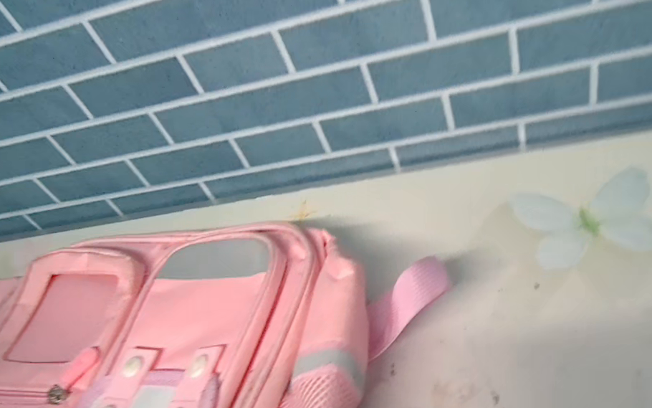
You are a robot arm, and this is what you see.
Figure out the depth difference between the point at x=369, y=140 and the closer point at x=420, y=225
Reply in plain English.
The point at x=369, y=140 sits 9.0 centimetres further back.
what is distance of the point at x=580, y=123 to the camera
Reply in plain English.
Maybe 42.5 centimetres.
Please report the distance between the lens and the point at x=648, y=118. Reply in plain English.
It's about 40.6 centimetres away.
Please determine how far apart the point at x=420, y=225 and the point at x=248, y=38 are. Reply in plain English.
About 20.7 centimetres.
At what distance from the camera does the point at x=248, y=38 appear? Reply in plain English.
It's 45.3 centimetres away.
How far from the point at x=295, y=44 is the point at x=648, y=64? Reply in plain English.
Somewhere around 29.5 centimetres.
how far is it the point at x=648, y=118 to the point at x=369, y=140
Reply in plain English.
Straight line: 25.8 centimetres.
